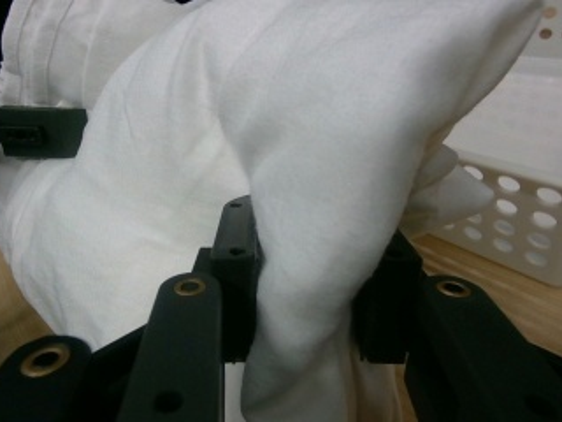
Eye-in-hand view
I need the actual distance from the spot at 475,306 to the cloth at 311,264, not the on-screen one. 2.9 centimetres
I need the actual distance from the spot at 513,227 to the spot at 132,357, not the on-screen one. 18.4 centimetres
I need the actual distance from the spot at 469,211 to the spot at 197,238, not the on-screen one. 8.0 centimetres
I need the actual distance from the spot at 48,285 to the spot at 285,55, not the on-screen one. 12.9 centimetres
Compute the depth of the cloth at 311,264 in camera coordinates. 7.2 centimetres
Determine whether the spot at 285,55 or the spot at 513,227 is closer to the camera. The spot at 285,55
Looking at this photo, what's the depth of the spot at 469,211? 11.3 centimetres
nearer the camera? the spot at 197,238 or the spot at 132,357 The spot at 132,357
